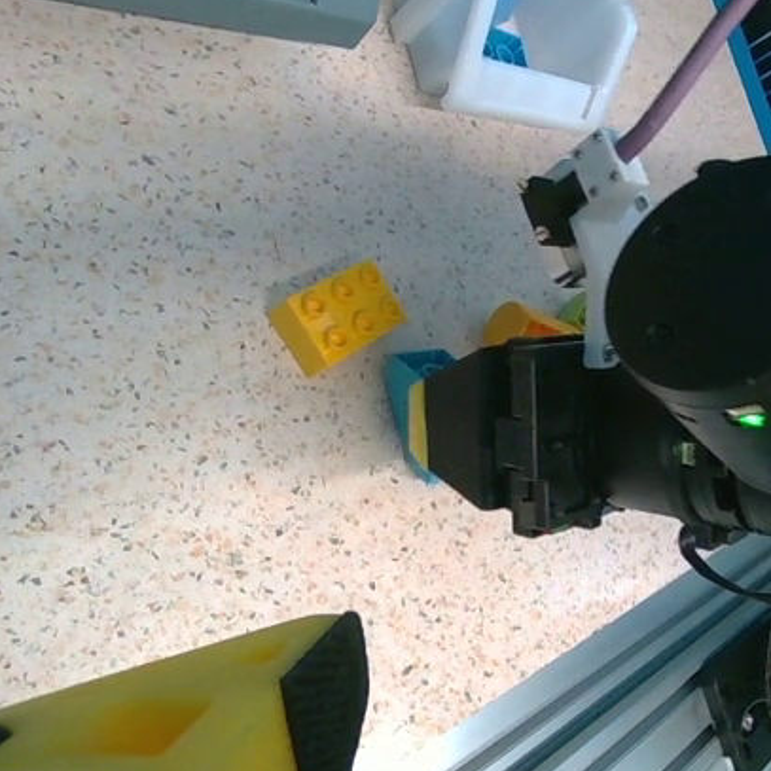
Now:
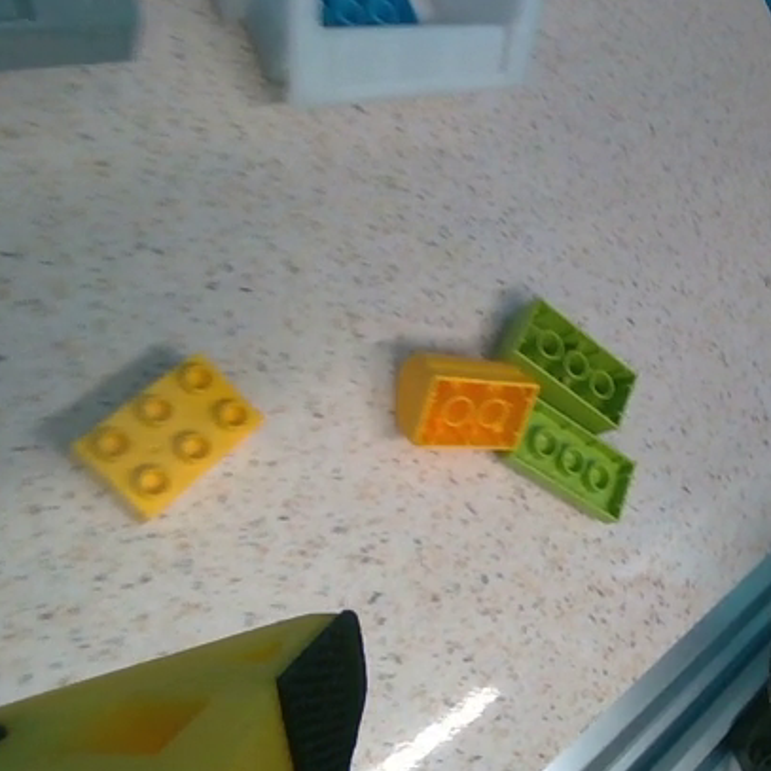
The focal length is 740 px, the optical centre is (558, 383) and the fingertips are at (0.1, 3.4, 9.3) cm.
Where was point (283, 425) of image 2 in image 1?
[407, 335]
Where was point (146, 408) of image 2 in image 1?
[337, 288]
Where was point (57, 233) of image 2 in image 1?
[275, 158]
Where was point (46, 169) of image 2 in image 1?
[272, 112]
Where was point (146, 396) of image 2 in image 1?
[336, 281]
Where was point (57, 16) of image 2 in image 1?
[329, 6]
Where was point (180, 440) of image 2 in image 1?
[357, 316]
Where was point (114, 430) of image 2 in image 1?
[315, 297]
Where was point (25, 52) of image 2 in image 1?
[294, 26]
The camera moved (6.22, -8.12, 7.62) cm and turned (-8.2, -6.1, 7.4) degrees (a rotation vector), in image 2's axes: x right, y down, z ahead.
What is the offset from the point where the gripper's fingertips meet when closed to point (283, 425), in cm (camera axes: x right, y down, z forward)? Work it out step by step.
In image 1: (407, 335)
Lens distortion: small
Without the rotation = (407, 335) rotated by (8.2, 6.1, -7.4) degrees = (474, 244)
Shift in x = 474 - 283 = 191 px
Pixels from centre = 474 - 558 = -84 px
Depth = (focal length * move right - pixels from centre * move ahead) / shift = (740 * 6.22 - (-84) * 7.62) / 191 = (4602.8 - (-640.08)) / 191 = 5242.88 / 191 = 27.4 cm
Right of the camera = (x - centre x) * depth / focal length = (283 - 558) * 27.4 / 740 = -10.2 cm
Down from the camera = (y - centre y) * depth / focal length = (425 - 383) * 27.4 / 740 = 1.6 cm
Offset = (right, down, depth) - fingertips = (-10.2, 1.6, 27.4) - (0.1, 3.4, 9.3) = (-10.3, -1.8, 18.1) cm
If I closed now, would that point be between the fingertips? no
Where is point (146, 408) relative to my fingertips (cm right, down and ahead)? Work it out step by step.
In image 1: (337, 288)
Lens distortion: small
Without the rotation = (337, 288) rotated by (8.2, 6.1, -7.4) degrees = (399, 206)
Shift in x = 399 - 146 = 253 px
Pixels from centre = 399 - 558 = -159 px
Depth = (focal length * move right - pixels from centre * move ahead) / shift = (740 * 6.22 - (-159) * 7.62) / 253 = (4602.8 - (-1211.58)) / 253 = 5814.38 / 253 = 23.0 cm
Right of the camera = (x - centre x) * depth / focal length = (146 - 558) * 23.0 / 740 = -12.8 cm
Down from the camera = (y - centre y) * depth / focal length = (408 - 383) * 23.0 / 740 = 0.8 cm
Offset = (right, down, depth) - fingertips = (-12.8, 0.8, 23.0) - (0.1, 3.4, 9.3) = (-12.9, -2.6, 13.7) cm
If I closed now, would that point be between the fingertips? no
